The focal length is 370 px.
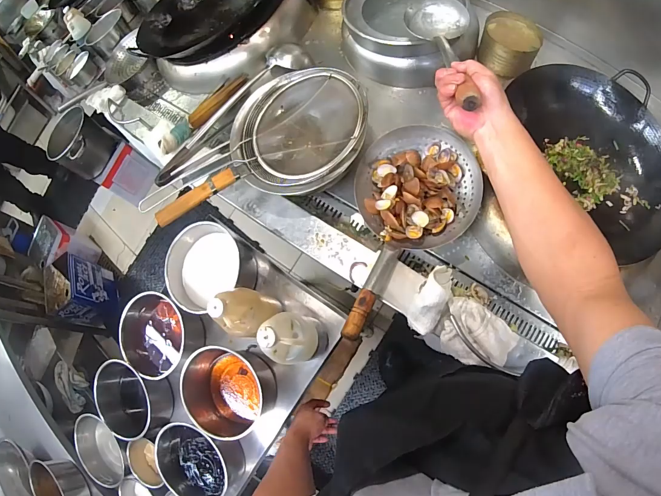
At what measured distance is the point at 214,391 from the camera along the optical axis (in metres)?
0.738

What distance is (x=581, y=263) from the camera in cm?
30.7

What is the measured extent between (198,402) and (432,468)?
0.555 m

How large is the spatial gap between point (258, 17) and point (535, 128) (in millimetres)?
836

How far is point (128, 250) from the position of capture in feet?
6.008

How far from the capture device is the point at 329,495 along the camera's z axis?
0.805 feet

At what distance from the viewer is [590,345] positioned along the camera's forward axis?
24.7 cm

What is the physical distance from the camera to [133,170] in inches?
64.23

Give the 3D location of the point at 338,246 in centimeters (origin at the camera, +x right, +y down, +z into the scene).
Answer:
(1.6, -0.2, 75.8)

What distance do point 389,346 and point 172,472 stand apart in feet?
3.180

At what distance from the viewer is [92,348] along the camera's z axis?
1.538 metres

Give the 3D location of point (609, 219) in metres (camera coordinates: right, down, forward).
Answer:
(0.566, -0.062, 0.604)

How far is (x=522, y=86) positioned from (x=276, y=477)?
0.825 metres

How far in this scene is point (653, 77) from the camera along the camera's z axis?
2.223 feet

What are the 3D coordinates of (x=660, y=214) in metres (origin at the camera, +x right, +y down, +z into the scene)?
(0.654, -0.073, 0.526)

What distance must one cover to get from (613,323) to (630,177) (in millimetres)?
596

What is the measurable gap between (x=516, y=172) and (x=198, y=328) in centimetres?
69.2

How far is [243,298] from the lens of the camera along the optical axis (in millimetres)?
616
